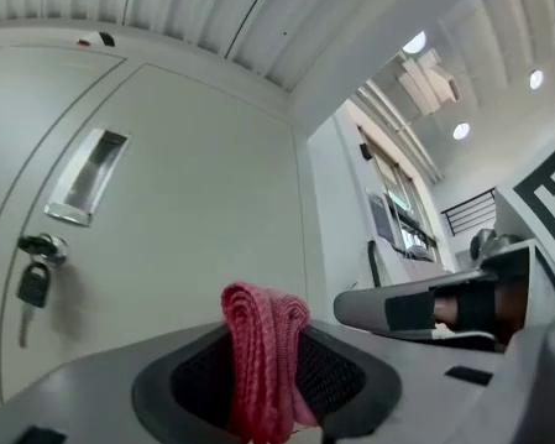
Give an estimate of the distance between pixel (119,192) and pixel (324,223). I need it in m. Approx. 0.955 m
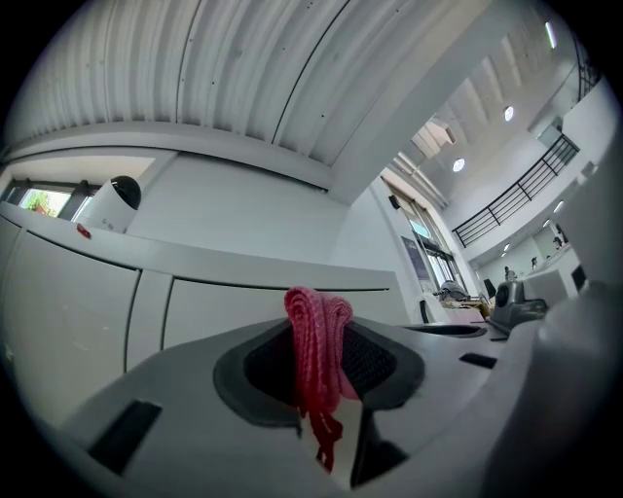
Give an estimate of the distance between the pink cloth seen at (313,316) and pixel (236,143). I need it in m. Approx. 1.061 m
